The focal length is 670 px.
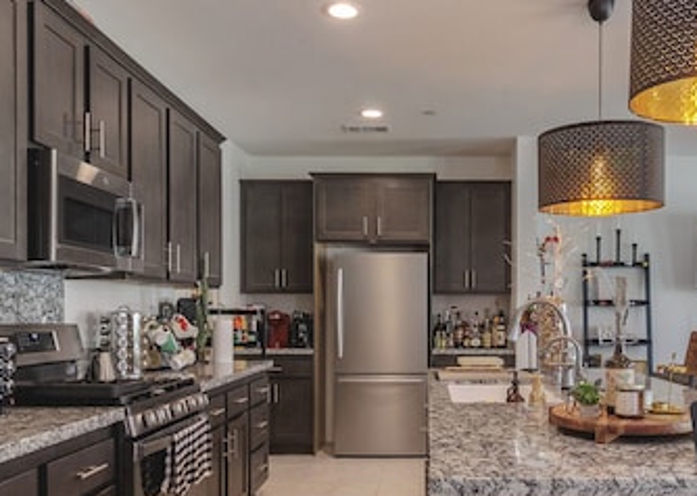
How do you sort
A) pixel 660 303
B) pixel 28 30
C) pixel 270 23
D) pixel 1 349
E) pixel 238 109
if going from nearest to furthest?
pixel 1 349 → pixel 28 30 → pixel 270 23 → pixel 238 109 → pixel 660 303

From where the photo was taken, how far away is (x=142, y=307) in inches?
171

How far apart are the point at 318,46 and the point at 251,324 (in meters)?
2.73

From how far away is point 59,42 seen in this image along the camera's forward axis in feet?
9.80

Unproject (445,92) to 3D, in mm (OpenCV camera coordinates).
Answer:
(629, -966, 4304)

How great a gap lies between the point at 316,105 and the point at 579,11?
2.03 meters

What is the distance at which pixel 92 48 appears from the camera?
3262 millimetres

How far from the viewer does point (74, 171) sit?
289 cm

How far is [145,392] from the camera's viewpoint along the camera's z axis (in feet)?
8.53

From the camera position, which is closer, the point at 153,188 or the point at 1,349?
the point at 1,349

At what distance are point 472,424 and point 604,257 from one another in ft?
14.2

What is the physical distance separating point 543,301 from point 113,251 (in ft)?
6.37

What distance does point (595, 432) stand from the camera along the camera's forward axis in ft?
5.25

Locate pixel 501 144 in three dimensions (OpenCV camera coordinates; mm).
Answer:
(1295, -847, 5580)

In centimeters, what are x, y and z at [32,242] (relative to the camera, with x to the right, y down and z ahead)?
(-118, 0, 271)

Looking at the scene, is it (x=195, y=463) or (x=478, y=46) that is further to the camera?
(x=478, y=46)

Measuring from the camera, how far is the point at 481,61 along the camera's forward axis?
376 centimetres

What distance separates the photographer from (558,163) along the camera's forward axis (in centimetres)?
252

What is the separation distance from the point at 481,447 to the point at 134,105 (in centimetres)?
283

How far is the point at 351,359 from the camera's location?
17.8 ft

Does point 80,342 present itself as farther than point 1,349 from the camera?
Yes

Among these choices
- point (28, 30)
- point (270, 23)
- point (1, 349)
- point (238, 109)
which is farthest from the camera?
point (238, 109)

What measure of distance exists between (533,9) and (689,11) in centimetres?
163
